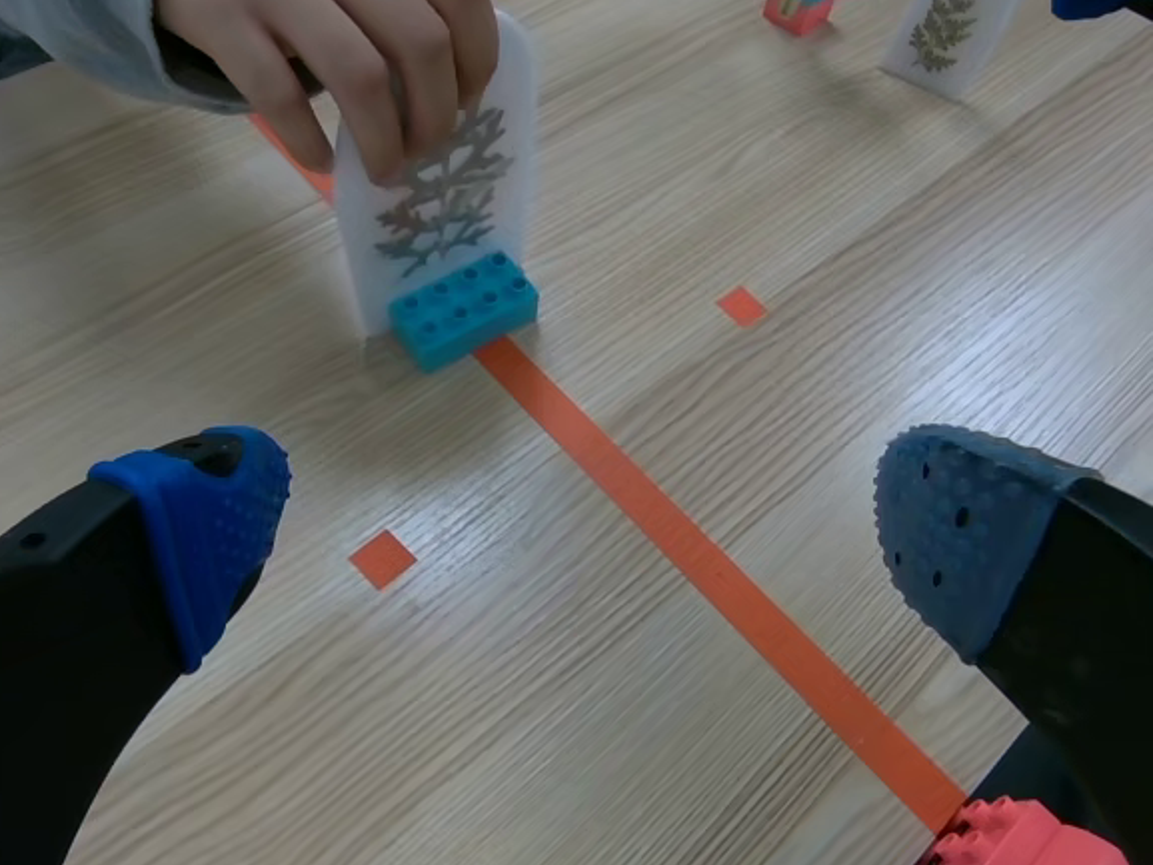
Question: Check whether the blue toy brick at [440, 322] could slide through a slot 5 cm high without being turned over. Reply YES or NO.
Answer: YES.

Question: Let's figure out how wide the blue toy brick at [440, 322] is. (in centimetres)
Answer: About 3.5 cm.

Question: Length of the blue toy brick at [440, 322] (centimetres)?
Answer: About 6.5 cm.

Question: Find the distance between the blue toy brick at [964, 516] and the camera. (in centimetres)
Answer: About 9.5 cm.

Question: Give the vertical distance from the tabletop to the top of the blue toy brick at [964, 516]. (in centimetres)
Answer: About 23.0 cm.

